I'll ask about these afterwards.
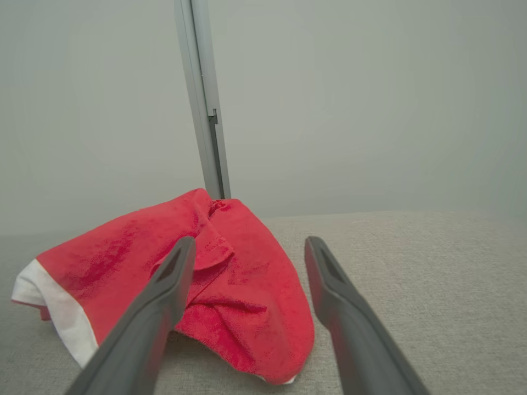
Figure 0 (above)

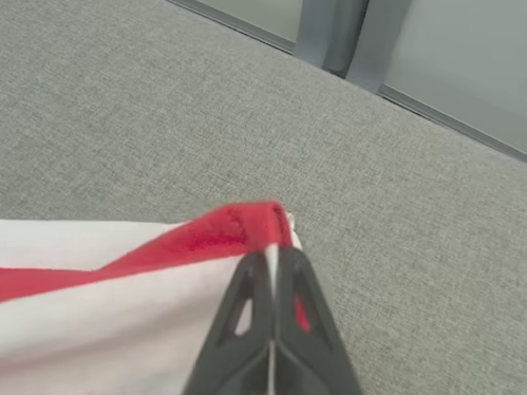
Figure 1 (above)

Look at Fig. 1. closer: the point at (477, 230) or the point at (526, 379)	point at (526, 379)
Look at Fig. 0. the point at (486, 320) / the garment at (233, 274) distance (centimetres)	20
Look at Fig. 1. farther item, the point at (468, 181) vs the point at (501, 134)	point at (501, 134)
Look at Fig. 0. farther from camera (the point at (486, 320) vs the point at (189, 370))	point at (486, 320)
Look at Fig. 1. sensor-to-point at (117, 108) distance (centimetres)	23
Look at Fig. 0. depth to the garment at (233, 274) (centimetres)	18
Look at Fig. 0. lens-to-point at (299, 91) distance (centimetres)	63
